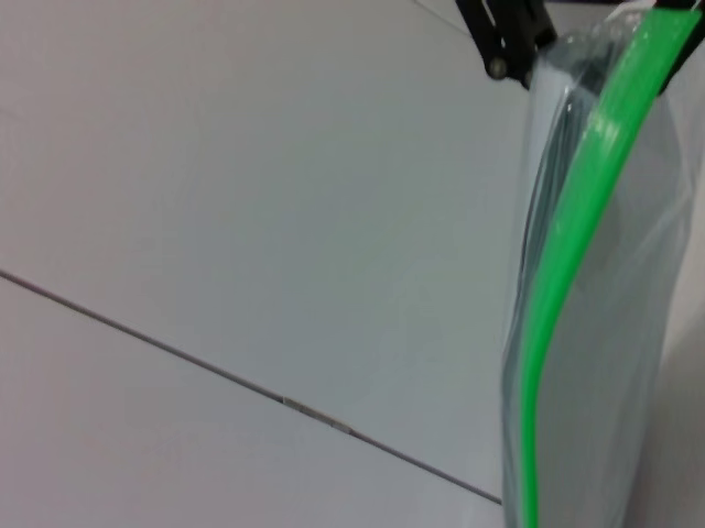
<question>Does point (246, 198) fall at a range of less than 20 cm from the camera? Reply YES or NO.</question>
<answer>NO</answer>
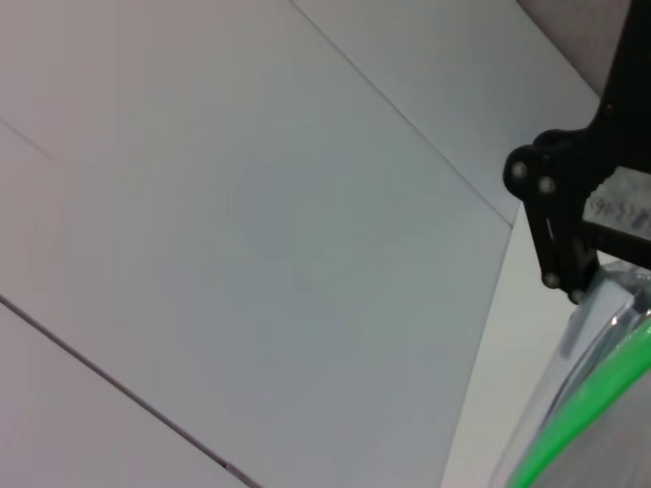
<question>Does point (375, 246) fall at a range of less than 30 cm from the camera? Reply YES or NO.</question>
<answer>NO</answer>
